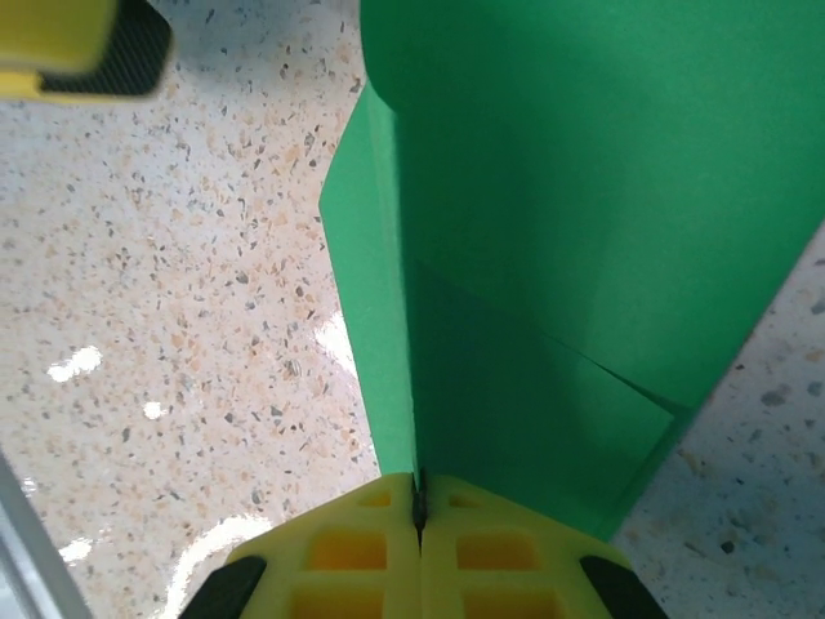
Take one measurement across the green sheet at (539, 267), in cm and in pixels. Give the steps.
True size ≈ 9.2 cm
Opposite edges: (334, 267), (790, 267)
Size in the image = 790 − 334 = 456 px
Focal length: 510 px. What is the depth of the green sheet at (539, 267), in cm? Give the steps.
Depth = focal length × true size ÷ size in the image = 510 × 9.2 ÷ 456 = 10.3 cm
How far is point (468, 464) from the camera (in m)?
0.109
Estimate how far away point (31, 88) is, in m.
0.096
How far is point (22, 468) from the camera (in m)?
0.197
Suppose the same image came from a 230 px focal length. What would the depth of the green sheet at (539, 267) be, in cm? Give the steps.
Depth = focal length × true size ÷ size in the image = 230 × 9.2 ÷ 456 = 4.6 cm
